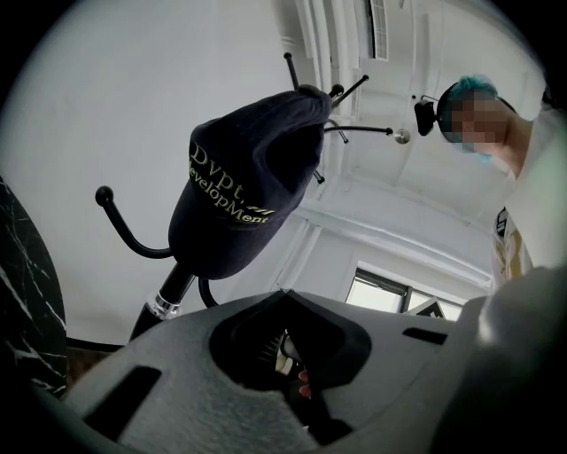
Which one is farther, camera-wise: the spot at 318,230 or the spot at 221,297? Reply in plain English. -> Between the spot at 221,297 and the spot at 318,230, the one that lies farther from the camera is the spot at 318,230.
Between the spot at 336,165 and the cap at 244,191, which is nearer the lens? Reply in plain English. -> Of the cap at 244,191 and the spot at 336,165, the camera is closer to the cap at 244,191.
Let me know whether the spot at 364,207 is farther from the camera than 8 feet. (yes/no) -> no
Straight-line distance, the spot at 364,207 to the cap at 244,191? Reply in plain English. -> The cap at 244,191 lies at a distance from the spot at 364,207 of about 6.6 feet.
